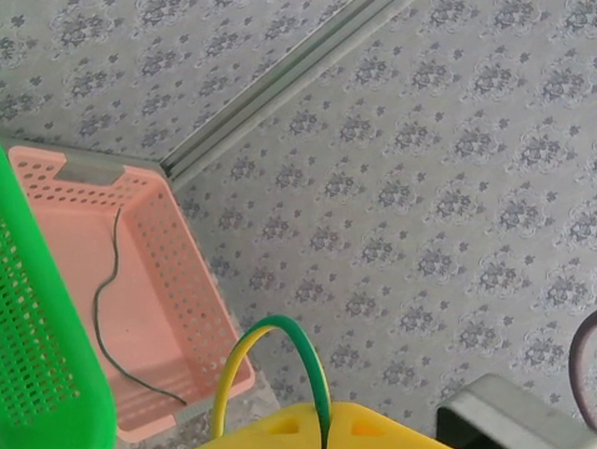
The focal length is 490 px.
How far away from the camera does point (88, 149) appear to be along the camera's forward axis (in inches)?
28.26

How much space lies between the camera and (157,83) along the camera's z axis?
2.174ft

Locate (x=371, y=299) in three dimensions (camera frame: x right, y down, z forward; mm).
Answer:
(111, 113, 732)

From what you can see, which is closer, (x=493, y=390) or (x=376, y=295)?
(x=493, y=390)

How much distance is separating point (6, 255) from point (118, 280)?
19.0 cm

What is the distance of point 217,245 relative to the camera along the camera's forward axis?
2.792 feet

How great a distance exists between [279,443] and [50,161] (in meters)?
0.505

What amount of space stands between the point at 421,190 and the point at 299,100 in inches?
9.57

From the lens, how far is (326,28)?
0.729 m

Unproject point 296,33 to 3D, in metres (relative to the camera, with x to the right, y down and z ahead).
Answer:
(-0.002, -0.273, 0.715)

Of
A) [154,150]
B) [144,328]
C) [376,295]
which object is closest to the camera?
[144,328]

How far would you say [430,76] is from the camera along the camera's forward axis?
69.5 cm

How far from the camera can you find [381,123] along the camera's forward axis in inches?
28.61

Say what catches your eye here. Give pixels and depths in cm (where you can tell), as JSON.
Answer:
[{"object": "yellow-green cable", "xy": [305, 348]}, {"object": "pink basket", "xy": [191, 285], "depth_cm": 61.1}]

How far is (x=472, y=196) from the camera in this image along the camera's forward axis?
0.670 meters

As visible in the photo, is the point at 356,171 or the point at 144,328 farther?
the point at 356,171

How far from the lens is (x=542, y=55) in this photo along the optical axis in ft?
2.072

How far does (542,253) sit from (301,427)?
638 millimetres
